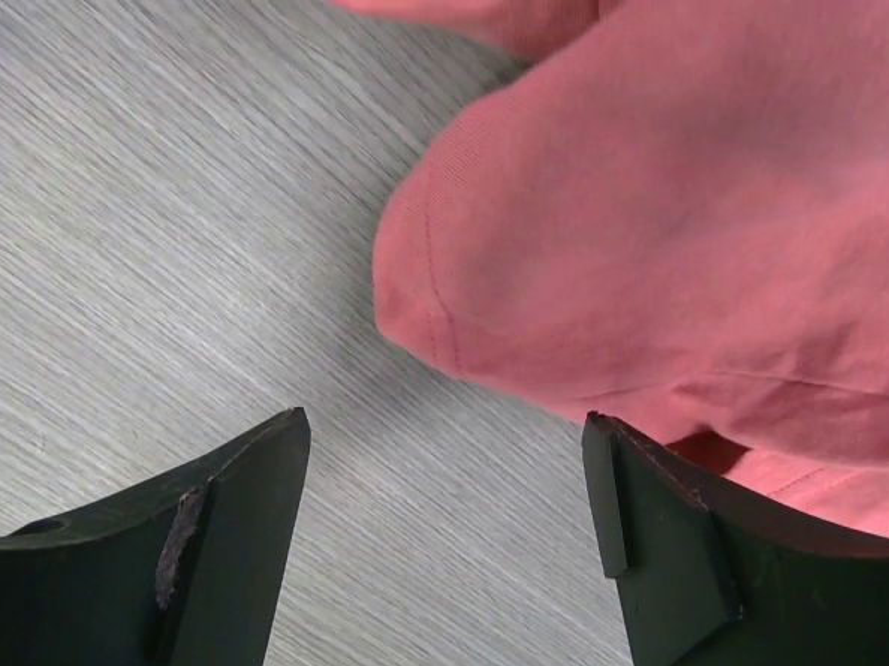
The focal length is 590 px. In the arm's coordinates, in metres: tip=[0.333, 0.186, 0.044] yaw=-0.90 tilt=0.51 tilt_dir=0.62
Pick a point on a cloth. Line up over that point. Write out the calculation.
Cloth: pixel (749, 303)
Going straight down, the gripper lands at: (445, 382)
Error right in the picture ≈ 0.074 m
Error up in the picture ≈ 0.033 m
Picture right, in the arm's axes = (cos(yaw), sin(yaw)) = (cos(-0.90), sin(-0.90)) = (0.622, -0.783)
Picture up, in the arm's axes = (-sin(yaw), cos(yaw)) = (0.783, 0.622)
Move = error right * picture right + error up * picture up = 0.074 * (0.622, -0.783) + 0.033 * (0.783, 0.622) = (0.072, -0.037) m
Target = tip + move = (0.333, 0.186) + (0.072, -0.037) = (0.405, 0.149) m
Distance to move = sqrt(0.072^2 + (-0.037)^2) = 0.081 m
Lined up before moving (within 0.02 m)? 0.081 >= 0.02, so no
